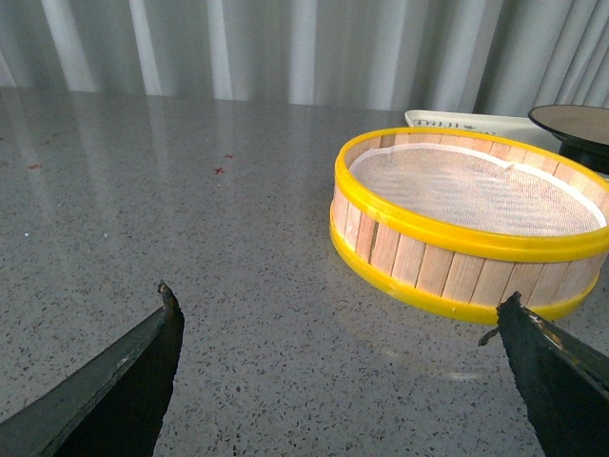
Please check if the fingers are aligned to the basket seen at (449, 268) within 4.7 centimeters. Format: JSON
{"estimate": false}
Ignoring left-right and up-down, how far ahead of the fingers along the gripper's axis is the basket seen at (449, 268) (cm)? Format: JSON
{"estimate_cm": 11.4}
